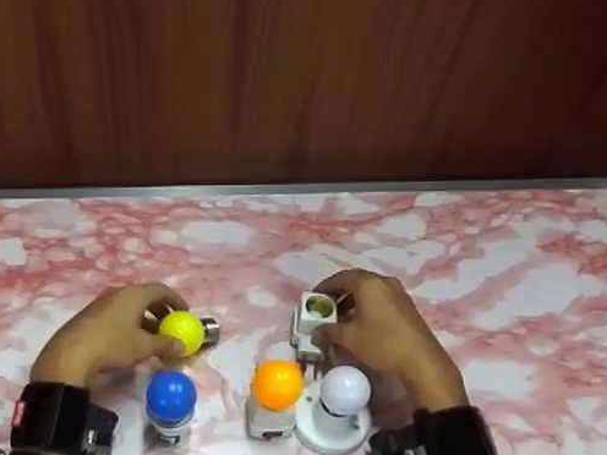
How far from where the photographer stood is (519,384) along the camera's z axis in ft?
2.258

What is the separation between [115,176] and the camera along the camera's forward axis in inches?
31.61

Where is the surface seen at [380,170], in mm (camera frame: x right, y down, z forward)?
(98, -73, 887)

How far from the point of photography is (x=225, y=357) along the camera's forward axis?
64.4cm

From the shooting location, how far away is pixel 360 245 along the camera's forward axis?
0.783 metres

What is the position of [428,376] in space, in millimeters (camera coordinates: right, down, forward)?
(103, 125, 547)

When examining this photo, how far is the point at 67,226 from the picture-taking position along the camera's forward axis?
0.730 meters

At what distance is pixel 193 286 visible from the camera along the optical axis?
2.300 ft

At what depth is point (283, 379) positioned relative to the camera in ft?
1.812

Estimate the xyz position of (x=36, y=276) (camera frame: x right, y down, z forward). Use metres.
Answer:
(-0.292, 0.052, 0.672)

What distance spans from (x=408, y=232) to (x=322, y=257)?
0.121 m

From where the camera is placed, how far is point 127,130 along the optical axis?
76.4 cm

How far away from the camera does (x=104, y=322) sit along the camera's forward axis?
1.699 feet

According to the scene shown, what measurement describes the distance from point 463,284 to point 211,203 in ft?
1.020
